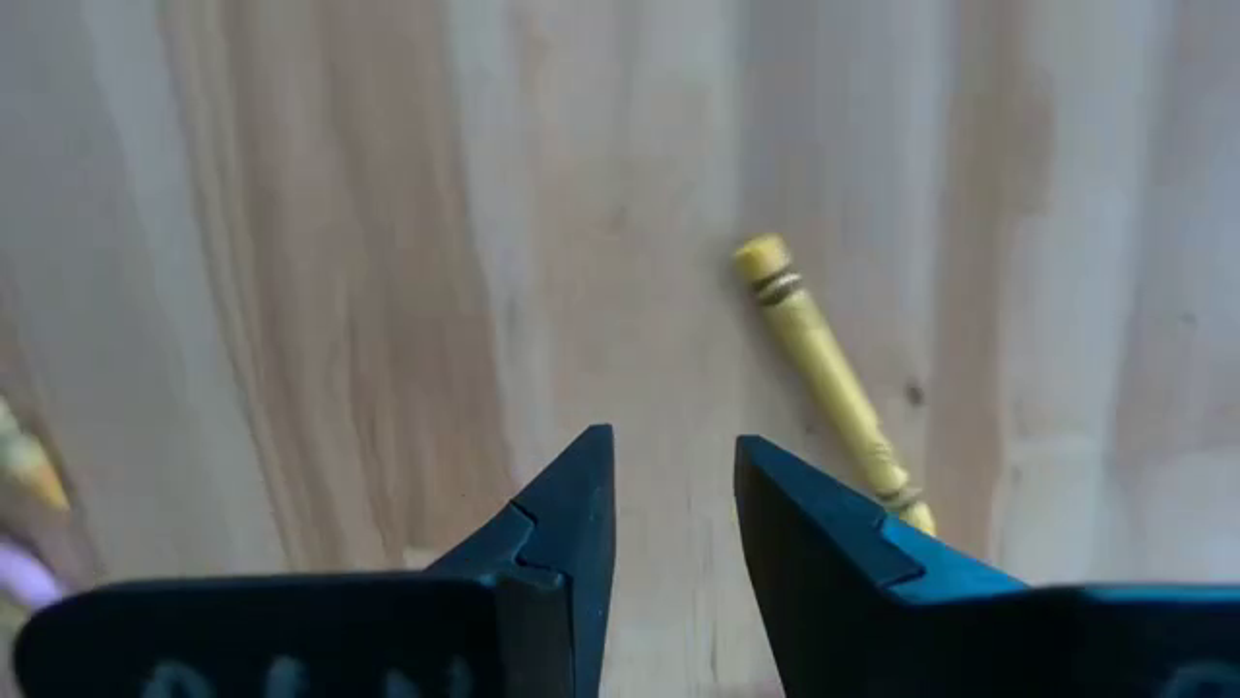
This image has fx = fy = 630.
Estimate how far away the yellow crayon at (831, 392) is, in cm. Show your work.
Real size ≈ 1.2 cm
Endpoints: (812, 403), (857, 378)
Size in the image = √((857 - 812)² + (403 - 378)²) = 51 px
Depth = focal length × real size / size in the image = 630 × 1.2 / 51 = 14.8 cm
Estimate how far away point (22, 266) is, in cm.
14.4
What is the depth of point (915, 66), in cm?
13.0
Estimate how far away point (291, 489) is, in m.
0.16
